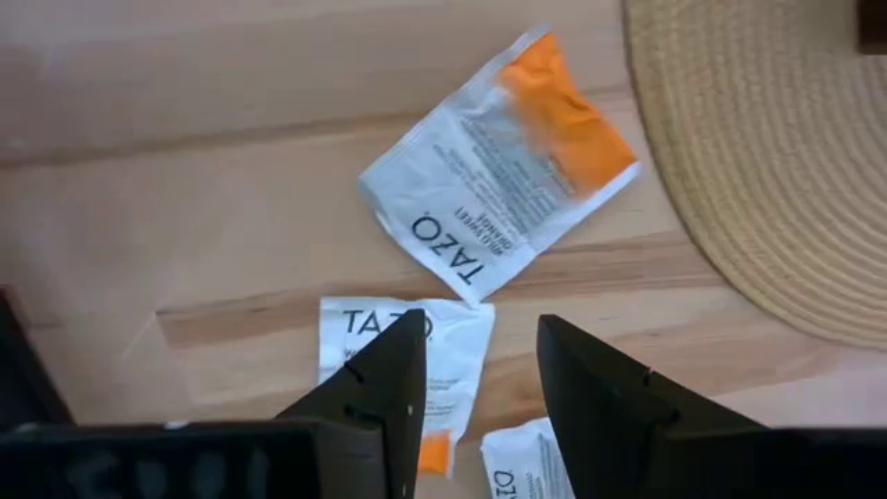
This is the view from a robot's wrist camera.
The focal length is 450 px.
the packet @ 509,164 vertical displacement from TCP boresight, wrist camera - Up by 3.2 cm.
depth of the packet @ 509,164 - 15.3 cm.
the packet @ 509,164 L/R of the jaws - Right.
